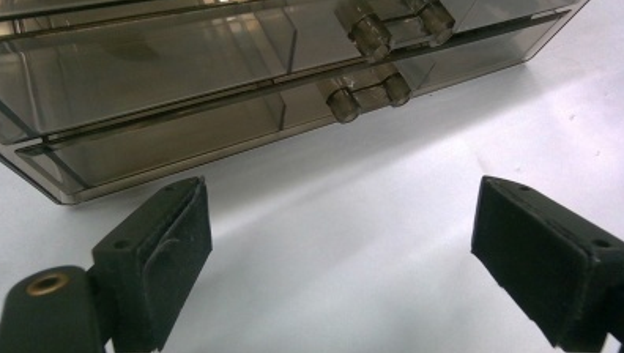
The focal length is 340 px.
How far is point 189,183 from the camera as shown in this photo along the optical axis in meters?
0.09

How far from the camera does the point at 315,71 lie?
118 millimetres

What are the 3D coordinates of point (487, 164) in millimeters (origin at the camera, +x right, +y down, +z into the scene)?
(81, -6, 158)

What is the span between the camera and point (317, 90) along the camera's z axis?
12.5cm

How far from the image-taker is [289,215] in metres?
0.13

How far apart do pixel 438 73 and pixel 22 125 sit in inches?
6.04

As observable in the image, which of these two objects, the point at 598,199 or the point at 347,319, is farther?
the point at 598,199

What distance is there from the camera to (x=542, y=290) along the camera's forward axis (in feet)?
0.24

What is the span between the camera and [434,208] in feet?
0.47

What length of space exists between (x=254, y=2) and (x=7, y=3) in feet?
0.16

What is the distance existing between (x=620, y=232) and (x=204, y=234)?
0.18 meters

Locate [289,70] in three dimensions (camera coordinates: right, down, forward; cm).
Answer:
(-0.7, -3.4, 11.0)

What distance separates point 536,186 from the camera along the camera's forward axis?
0.16 metres

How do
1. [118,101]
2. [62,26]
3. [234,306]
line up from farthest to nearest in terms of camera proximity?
[234,306] → [118,101] → [62,26]

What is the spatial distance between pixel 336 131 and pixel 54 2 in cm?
10.6

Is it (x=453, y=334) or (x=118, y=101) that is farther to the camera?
(x=453, y=334)

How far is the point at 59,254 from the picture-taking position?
0.11m

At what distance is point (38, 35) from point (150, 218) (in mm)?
43

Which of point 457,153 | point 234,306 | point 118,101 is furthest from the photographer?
point 457,153

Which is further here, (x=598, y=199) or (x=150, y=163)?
(x=598, y=199)

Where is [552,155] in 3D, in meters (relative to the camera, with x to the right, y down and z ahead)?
(0.119, -0.011, 0.169)

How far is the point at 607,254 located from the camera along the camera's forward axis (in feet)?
0.20

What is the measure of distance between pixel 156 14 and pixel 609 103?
0.771ft
